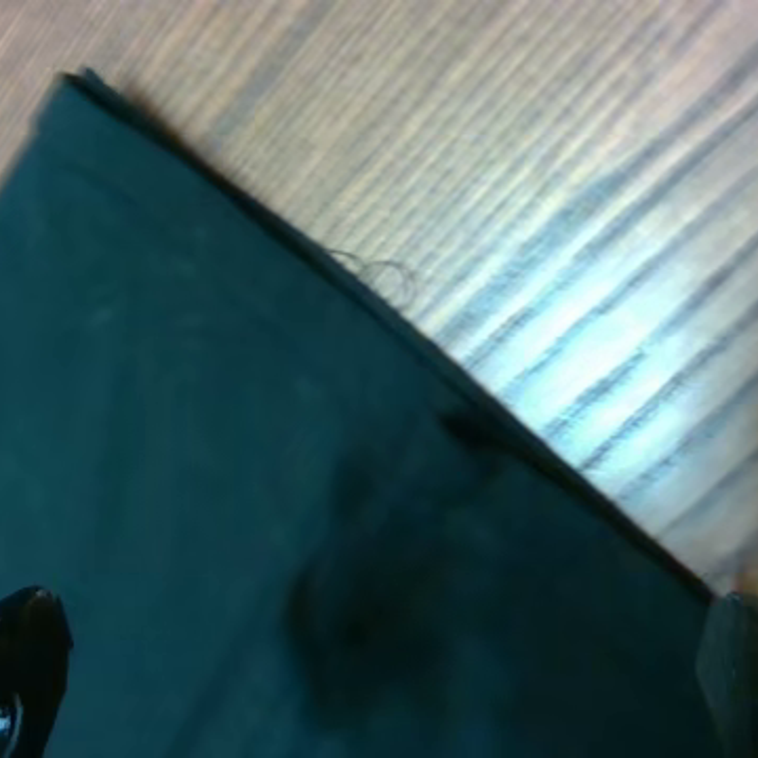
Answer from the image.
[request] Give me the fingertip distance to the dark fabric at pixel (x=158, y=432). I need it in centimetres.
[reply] 10.6
